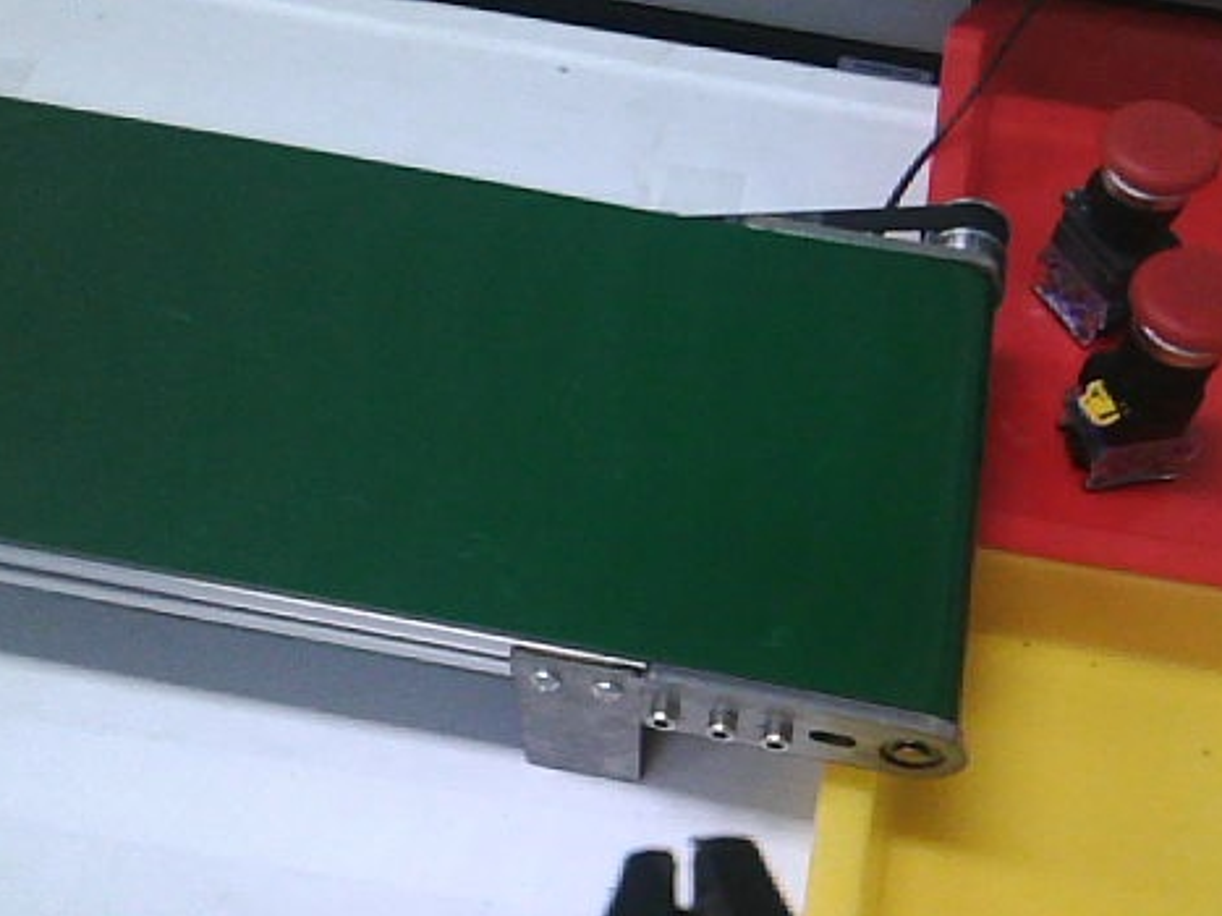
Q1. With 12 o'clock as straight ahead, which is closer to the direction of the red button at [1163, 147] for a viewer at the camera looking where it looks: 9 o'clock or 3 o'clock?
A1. 3 o'clock

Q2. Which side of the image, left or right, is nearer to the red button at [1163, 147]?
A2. right

